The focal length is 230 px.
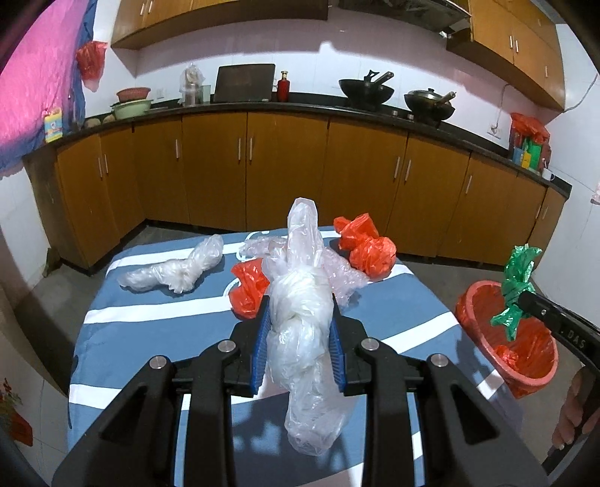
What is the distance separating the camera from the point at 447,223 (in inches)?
43.44

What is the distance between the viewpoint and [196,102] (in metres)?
1.248

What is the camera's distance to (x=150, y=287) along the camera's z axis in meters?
0.293

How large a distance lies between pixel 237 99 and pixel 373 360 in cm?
166.1

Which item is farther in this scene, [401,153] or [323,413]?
[401,153]

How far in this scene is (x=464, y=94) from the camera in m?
1.102

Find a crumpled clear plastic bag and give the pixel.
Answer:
(300, 330)

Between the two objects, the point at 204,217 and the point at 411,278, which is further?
the point at 204,217

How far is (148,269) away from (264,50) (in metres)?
1.629

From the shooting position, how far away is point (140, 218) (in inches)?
49.71

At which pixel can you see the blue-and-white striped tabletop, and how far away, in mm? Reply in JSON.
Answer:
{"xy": [158, 311], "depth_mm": 269}

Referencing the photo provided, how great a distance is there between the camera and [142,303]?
273 mm

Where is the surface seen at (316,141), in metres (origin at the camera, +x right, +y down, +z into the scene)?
(0.078, -0.466, 0.986)

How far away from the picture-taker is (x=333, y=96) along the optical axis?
1297 mm

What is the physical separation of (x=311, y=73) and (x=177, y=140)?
0.954m

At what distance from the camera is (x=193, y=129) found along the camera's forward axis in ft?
3.263

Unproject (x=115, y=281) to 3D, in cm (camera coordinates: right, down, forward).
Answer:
(-31.3, 6.4, 29.7)

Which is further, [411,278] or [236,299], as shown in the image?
[411,278]

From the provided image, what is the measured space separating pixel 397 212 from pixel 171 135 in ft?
4.196
